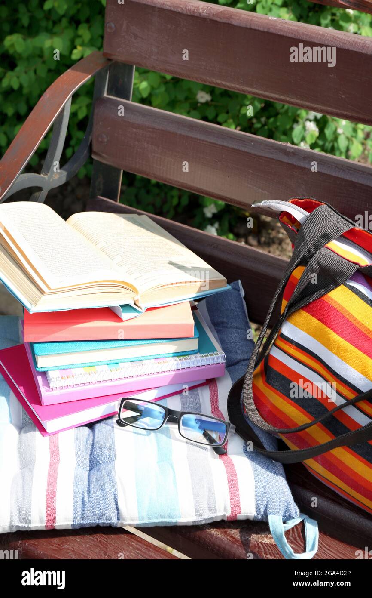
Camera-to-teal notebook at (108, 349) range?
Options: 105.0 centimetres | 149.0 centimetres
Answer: 105.0 centimetres
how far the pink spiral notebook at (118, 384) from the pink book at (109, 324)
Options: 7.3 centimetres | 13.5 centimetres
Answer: 7.3 centimetres
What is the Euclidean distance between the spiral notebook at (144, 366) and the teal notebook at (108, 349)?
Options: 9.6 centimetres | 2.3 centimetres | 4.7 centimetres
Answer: 4.7 centimetres
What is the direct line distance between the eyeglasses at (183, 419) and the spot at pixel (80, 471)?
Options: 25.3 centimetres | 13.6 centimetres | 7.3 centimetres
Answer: 13.6 centimetres
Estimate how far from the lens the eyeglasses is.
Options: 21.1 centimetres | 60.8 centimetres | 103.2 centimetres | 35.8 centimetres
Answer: 103.2 centimetres
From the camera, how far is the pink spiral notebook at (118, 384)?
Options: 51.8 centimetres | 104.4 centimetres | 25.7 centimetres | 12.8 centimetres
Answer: 104.4 centimetres
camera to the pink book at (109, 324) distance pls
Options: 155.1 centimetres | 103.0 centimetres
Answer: 103.0 centimetres
